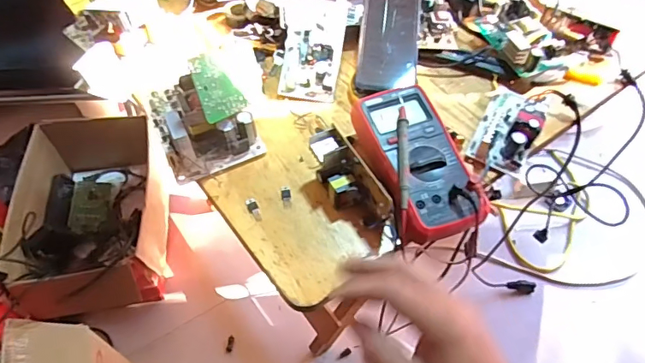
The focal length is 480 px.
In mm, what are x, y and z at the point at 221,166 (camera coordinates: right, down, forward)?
(-118, -17, 561)

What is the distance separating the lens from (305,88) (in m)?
0.624

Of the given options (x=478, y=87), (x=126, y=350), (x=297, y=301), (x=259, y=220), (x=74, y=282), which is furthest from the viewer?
(x=126, y=350)

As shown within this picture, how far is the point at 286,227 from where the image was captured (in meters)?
0.517

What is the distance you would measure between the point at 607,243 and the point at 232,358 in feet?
2.849

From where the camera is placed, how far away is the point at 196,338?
978mm

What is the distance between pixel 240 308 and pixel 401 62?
630mm

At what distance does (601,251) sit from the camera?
3.488 ft

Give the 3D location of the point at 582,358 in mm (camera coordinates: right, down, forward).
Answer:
(545, 371, 976)

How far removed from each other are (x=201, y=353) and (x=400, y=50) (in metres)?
0.713

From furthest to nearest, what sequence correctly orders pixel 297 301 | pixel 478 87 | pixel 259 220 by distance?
pixel 478 87
pixel 259 220
pixel 297 301

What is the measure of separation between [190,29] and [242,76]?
14.6 centimetres

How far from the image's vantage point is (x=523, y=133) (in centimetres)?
53.8

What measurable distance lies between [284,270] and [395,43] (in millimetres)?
338

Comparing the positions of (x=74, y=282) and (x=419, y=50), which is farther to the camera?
(x=74, y=282)

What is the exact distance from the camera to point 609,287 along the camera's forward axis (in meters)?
1.028

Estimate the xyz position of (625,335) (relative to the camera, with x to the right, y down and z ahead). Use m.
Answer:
(0.645, 0.326, 0.989)

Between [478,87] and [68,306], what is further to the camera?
[68,306]

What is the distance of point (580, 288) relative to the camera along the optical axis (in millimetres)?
1039

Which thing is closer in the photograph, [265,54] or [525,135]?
[525,135]

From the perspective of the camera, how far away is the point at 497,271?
1.032 m

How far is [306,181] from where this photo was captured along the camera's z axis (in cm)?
55.0

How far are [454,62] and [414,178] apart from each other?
0.775 feet
